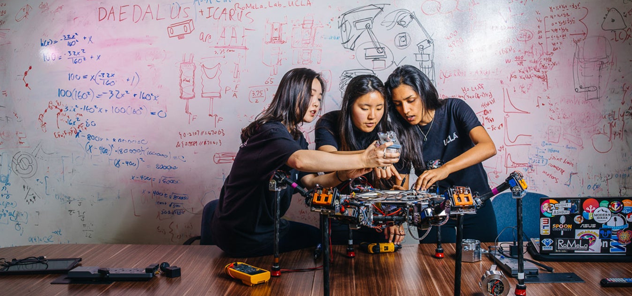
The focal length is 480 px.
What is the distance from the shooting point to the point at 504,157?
3.63 meters

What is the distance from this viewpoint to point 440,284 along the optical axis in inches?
72.6

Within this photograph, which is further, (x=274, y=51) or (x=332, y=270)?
(x=274, y=51)

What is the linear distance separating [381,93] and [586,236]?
1233mm

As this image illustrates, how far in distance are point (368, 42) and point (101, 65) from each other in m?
2.10

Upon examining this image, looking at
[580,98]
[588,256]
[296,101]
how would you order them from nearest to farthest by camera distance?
[588,256] < [296,101] < [580,98]

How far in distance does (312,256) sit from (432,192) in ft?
2.17

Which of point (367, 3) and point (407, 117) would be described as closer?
point (407, 117)

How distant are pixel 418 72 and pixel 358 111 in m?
0.46

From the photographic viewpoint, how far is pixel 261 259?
220 cm

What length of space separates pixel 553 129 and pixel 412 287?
93.7 inches

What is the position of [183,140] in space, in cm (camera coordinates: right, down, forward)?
(-103, -5, 374)

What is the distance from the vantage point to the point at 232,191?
233 centimetres

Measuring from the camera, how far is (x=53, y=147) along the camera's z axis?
3.87m

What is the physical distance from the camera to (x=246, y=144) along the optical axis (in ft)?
7.58

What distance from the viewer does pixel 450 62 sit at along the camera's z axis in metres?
3.60

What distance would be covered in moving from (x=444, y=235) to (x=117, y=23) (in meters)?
2.92

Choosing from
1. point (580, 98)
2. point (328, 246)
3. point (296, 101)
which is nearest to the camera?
point (328, 246)

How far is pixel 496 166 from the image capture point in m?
3.64

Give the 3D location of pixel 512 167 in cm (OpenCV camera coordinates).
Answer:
(148, 14, 362)

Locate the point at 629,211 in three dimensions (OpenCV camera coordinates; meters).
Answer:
(1.34, 0.27, 2.06)

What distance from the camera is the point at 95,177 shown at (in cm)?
384

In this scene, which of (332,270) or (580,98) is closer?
(332,270)
